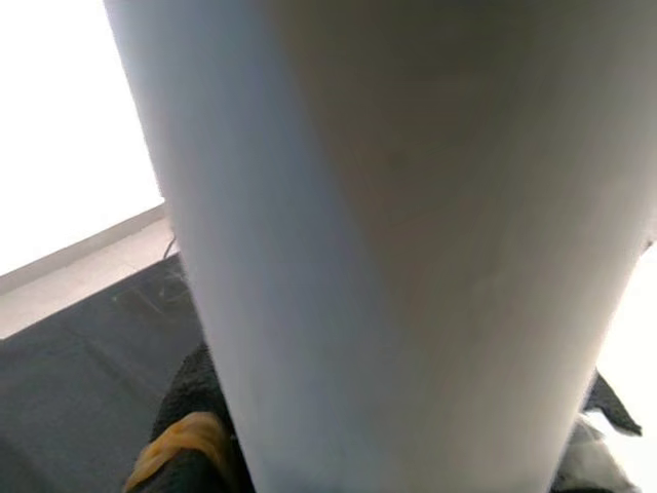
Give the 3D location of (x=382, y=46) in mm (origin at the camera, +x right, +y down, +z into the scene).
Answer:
(5, -18, 38)

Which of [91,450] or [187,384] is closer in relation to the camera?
[187,384]

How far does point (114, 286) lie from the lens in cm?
28.4

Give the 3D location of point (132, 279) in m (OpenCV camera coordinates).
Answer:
(-0.137, 0.028, 0.291)

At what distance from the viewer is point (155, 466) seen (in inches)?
2.43

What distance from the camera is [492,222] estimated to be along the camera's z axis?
4.3 cm

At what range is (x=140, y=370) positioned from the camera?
8.97 inches

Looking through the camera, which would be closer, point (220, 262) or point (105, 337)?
point (220, 262)

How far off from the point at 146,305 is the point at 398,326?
25.6 centimetres

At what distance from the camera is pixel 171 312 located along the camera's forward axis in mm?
265

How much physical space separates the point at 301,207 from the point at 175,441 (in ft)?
0.147

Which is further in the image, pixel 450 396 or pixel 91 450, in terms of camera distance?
pixel 91 450

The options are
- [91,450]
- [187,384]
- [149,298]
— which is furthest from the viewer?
[149,298]

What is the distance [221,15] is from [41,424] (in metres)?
0.233

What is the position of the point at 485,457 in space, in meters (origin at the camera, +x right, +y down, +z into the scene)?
(0.023, 0.032, 0.060)

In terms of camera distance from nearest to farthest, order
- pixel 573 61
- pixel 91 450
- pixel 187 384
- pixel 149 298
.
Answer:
pixel 573 61, pixel 187 384, pixel 91 450, pixel 149 298

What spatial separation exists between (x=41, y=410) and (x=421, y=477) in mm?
218

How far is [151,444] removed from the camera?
6.5 centimetres

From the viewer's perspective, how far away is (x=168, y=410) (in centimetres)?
6.9

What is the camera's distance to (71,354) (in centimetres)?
23.4

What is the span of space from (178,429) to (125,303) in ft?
0.761

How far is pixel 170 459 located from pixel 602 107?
71mm

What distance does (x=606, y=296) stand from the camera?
0.169ft
